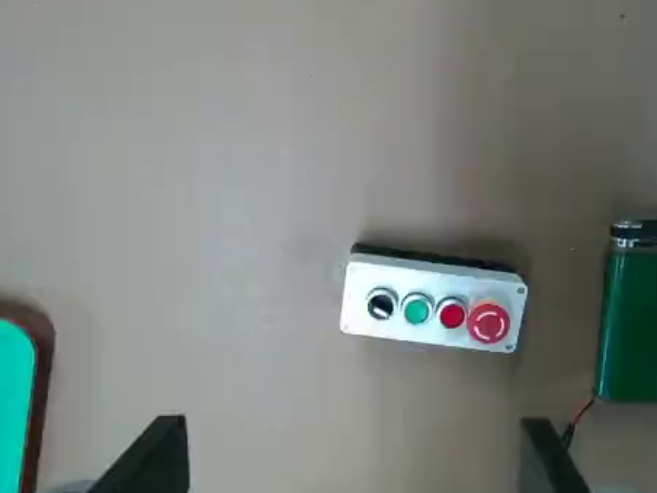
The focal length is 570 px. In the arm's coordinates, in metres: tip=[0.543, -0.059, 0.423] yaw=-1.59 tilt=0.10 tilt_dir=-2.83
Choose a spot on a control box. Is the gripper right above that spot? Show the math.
Control box: pixel (432, 311)
Going straight down, the gripper lands at: (372, 200)
Offset right in the image ≈ 0.055 m
Offset up in the image ≈ -0.093 m
Image right, in the arm's axes = (cos(yaw), sin(yaw)) = (cos(-1.59), sin(-1.59)) = (-0.019, -1.000)
Image up, in the arm's axes = (-sin(yaw), cos(yaw)) = (1.000, -0.019)
Move = offset right * image right + offset up * image up = 0.055 * (-0.019, -1.000) + (-0.093) * (1.000, -0.019) = (-0.094, -0.053) m
Goal = tip + move = (0.543, -0.059) + (-0.094, -0.053) = (0.449, -0.112) m
Distance to move = sqrt((-0.094)^2 + (-0.053)^2) = 0.108 m
Lined up (within 0.02 m)? 0.108 >= 0.02, so no
